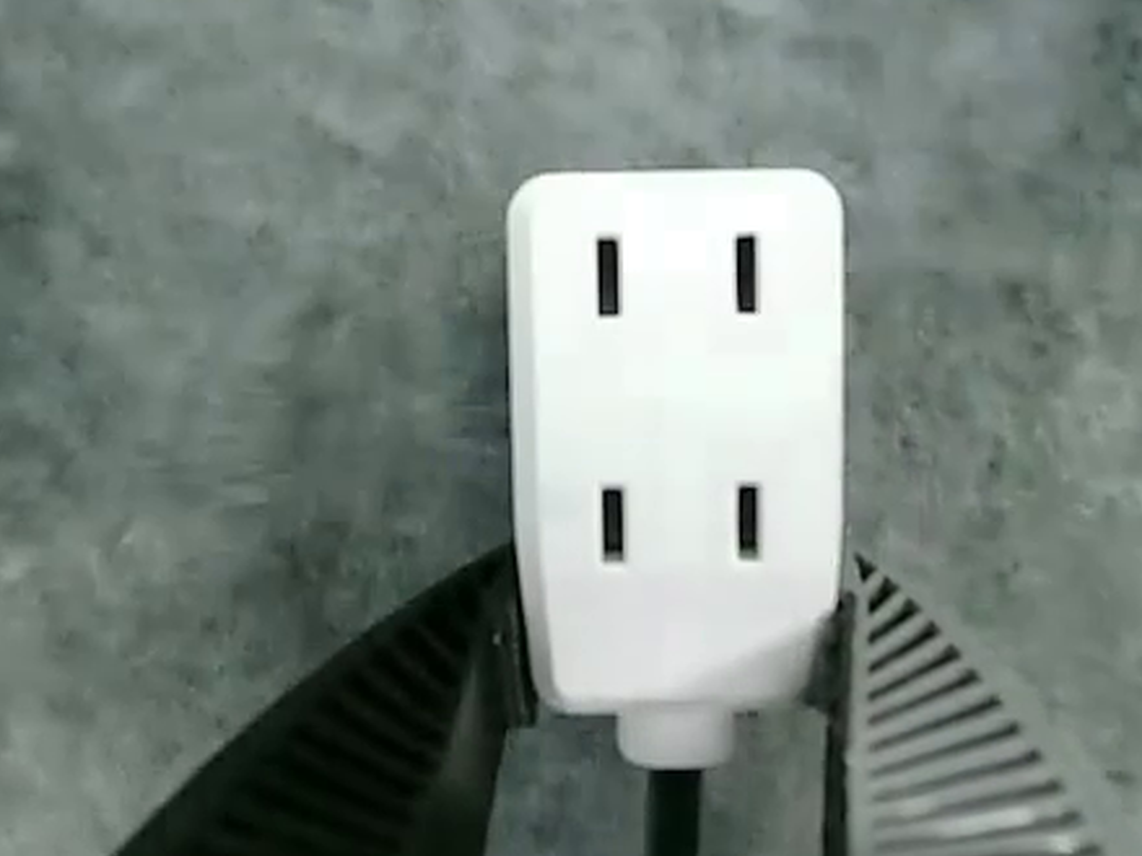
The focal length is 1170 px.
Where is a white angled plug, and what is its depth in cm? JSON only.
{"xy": [670, 294], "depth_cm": 10.8}
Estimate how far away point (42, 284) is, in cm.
14.4
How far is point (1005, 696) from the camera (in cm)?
9.8
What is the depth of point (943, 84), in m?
0.118
